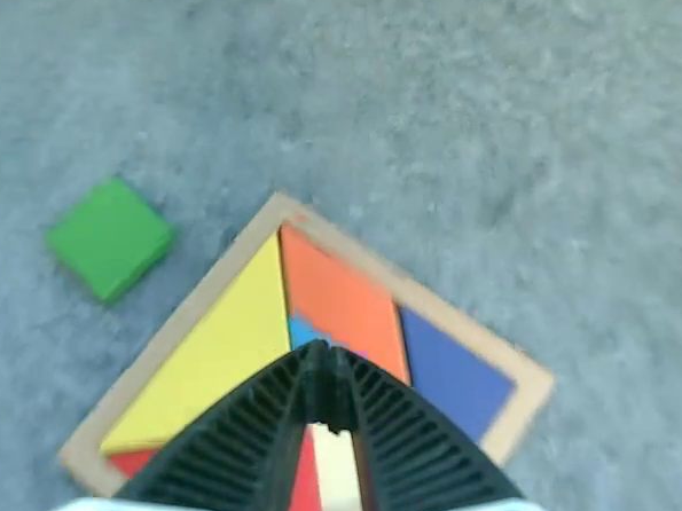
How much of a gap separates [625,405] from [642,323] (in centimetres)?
3.0

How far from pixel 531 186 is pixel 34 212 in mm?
197

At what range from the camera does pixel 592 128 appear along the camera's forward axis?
0.208 m

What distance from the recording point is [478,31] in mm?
223

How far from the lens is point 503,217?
199mm

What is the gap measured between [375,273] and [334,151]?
0.056 meters

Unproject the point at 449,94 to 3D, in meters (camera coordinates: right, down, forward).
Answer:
(0.046, -0.067, 0.215)

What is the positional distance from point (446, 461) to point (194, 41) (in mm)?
208

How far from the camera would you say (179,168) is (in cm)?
21.2

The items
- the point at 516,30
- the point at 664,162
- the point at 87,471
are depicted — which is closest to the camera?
the point at 87,471

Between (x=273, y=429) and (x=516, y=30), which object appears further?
(x=516, y=30)

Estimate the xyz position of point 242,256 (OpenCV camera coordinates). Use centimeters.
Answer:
(-3.6, 0.0, 19.3)

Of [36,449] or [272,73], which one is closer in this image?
[36,449]

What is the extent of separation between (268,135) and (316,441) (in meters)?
0.121

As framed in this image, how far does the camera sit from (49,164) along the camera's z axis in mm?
216

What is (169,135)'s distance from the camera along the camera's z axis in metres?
0.217

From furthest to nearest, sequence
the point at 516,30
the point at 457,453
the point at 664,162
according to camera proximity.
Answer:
1. the point at 516,30
2. the point at 664,162
3. the point at 457,453

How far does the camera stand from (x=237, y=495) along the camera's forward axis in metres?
0.080

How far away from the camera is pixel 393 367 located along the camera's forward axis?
17.8 cm

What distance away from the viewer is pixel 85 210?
201 millimetres

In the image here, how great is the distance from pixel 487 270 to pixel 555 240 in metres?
0.029

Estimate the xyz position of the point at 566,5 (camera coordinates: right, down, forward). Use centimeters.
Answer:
(9.9, -11.0, 22.5)

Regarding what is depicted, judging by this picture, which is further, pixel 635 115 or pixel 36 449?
pixel 635 115
